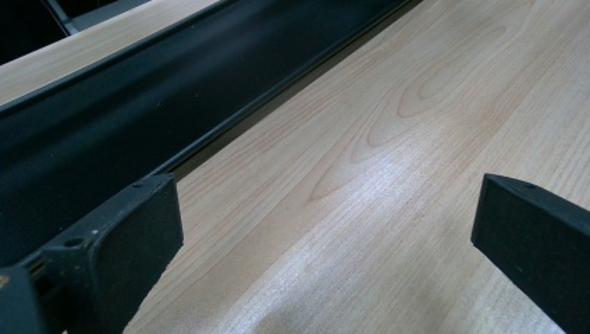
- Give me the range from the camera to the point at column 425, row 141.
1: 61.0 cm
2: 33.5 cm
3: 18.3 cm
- 3: 18.3 cm
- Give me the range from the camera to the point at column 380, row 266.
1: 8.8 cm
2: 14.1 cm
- 2: 14.1 cm
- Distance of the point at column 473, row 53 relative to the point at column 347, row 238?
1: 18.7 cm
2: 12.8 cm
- 1: 18.7 cm
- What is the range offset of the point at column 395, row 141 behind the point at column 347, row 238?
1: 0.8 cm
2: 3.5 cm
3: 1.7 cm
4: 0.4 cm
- 2: 3.5 cm
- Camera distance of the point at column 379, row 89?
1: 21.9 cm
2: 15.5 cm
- 1: 21.9 cm
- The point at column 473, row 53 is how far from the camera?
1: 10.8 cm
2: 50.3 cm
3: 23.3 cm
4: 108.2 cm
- 3: 23.3 cm
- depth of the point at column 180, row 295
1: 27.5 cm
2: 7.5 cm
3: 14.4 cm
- 3: 14.4 cm
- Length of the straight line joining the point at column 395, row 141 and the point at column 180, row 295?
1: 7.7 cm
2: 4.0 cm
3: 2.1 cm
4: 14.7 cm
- 4: 14.7 cm
